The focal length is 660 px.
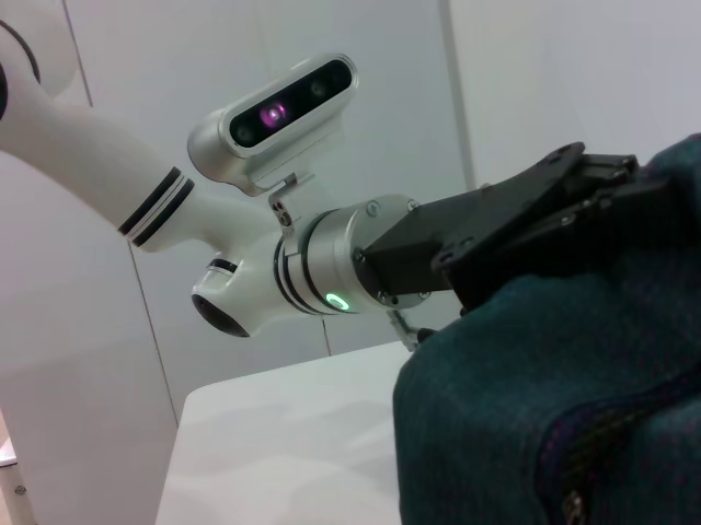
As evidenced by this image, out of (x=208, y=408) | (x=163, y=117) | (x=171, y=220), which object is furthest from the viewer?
(x=163, y=117)

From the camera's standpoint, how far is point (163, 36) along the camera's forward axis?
128.4 centimetres

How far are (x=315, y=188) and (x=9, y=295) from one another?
1191 millimetres

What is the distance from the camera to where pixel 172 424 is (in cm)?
146.5

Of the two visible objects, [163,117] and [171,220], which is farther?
[163,117]

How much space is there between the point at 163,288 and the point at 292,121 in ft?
3.598

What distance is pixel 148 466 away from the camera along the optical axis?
149.3cm

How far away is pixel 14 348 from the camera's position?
1396mm

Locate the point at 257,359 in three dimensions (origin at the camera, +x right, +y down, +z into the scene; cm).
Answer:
(-21.6, 20.5, 143.5)

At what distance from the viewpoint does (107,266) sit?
1.374 m

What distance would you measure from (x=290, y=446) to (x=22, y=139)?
32.2 centimetres

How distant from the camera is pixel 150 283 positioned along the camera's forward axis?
1389 millimetres

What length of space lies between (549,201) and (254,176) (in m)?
0.195

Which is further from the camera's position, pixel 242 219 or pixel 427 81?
pixel 427 81

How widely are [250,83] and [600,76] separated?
71.0cm

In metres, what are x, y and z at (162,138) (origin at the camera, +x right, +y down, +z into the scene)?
(-0.389, -0.253, 1.329)

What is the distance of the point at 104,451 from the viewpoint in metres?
1.475

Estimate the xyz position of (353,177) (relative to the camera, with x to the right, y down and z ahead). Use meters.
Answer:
(-0.009, -0.180, 1.362)

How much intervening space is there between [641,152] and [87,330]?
112.2cm

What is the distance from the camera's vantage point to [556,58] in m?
0.933

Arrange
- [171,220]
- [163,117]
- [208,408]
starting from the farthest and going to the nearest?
1. [163,117]
2. [208,408]
3. [171,220]

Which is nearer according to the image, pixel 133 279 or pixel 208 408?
pixel 208 408

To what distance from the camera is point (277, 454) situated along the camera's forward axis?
56.8 centimetres
